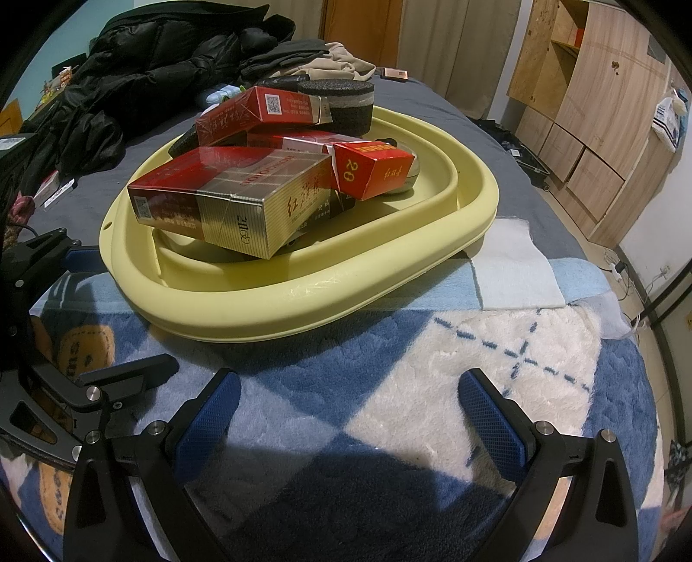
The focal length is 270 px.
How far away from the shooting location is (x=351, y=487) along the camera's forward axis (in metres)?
0.08

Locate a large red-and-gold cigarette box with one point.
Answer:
(229, 194)

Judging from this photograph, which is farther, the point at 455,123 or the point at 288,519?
the point at 455,123

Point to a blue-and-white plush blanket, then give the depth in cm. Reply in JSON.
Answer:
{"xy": [432, 389], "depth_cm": 10.0}

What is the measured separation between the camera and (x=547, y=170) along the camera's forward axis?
132.8cm

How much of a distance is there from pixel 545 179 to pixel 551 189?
9.9 cm

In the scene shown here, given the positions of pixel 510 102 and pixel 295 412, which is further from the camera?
pixel 510 102

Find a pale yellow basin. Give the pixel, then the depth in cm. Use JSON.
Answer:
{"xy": [302, 298], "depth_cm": 8.4}

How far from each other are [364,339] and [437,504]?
75 mm

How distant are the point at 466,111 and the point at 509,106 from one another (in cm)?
42.7

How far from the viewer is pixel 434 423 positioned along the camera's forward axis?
0.302 feet

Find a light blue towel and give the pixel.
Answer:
(581,278)

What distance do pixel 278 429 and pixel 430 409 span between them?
2.31 inches

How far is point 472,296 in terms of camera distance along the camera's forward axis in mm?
125

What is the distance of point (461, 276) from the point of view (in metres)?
0.13

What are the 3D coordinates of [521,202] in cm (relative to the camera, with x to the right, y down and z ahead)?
(15.2, -8.3, 19.2)

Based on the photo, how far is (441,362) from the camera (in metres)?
0.11

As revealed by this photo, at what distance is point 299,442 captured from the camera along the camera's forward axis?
0.09 m

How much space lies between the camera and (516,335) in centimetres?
11.4

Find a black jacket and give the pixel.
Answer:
(129,65)

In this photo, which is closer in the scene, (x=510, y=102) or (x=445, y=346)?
(x=445, y=346)

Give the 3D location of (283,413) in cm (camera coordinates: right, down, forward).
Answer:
(-2.5, 4.4, 9.2)
